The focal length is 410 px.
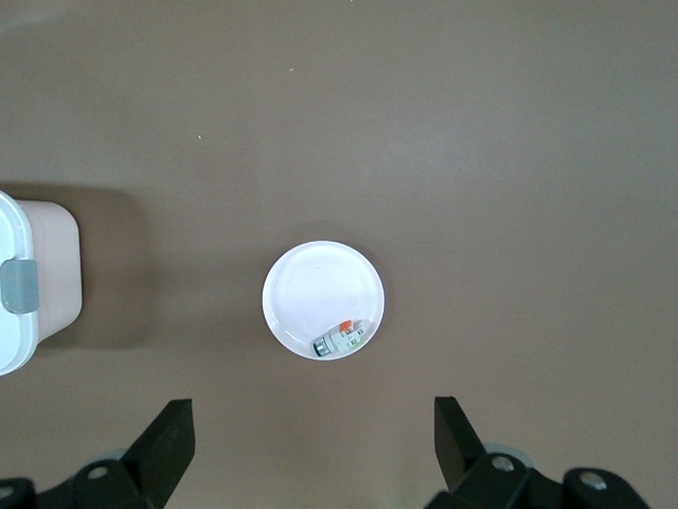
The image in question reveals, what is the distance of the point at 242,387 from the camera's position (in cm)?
66.0

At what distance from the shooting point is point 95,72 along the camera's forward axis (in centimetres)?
59.9

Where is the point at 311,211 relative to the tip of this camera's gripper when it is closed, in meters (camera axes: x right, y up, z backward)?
(-0.033, 0.127, -0.455)

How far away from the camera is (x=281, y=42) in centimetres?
58.6

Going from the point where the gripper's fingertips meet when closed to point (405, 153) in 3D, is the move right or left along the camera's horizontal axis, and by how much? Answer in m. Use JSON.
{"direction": "right", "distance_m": 0.105}

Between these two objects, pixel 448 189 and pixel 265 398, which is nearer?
pixel 448 189

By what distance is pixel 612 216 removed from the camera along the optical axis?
606 mm

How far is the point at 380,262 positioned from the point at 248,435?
358 millimetres

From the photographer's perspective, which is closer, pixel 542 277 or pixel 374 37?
pixel 374 37

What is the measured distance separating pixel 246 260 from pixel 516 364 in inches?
17.81

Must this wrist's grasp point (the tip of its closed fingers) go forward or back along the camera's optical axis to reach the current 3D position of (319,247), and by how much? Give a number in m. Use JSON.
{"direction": "forward", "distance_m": 0.454}

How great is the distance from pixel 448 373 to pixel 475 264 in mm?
178

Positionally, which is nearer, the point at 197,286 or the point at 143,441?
the point at 143,441

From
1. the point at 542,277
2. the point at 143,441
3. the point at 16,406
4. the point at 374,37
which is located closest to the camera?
the point at 143,441

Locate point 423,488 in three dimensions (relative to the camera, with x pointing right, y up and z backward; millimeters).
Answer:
(136, -385, -675)

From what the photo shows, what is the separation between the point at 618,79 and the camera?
0.58 metres

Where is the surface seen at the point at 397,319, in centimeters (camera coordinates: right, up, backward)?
(8.8, -9.8, -63.8)

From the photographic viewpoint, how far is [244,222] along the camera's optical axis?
0.62m

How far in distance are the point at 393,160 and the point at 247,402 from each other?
17.55 inches

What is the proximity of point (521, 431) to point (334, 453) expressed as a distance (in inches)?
12.05

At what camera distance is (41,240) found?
533 millimetres

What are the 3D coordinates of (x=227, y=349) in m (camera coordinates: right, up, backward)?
(-0.181, -0.148, -0.652)

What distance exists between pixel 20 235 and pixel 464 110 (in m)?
0.60

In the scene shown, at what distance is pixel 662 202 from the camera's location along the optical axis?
60.1 centimetres

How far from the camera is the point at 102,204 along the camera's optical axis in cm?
62.6

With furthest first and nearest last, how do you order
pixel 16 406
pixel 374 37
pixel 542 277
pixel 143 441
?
pixel 16 406 > pixel 542 277 > pixel 374 37 > pixel 143 441

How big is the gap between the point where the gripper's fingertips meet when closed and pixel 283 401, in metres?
0.53
